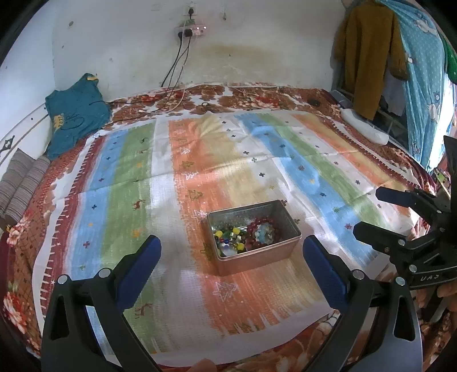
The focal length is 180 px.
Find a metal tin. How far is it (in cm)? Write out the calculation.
Pixel: (242, 216)
Endpoints: (246, 205), (261, 266)
Span in pixels = √((261 − 246)² + (266 − 205)²) = 63 px
Real span ≈ 11.1 cm
Depth = focal length × real span / span in pixels = 180 × 11.1 / 63 = 31.7 cm
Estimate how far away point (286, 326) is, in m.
0.185
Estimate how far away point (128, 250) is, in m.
0.278
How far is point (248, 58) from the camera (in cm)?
92.6
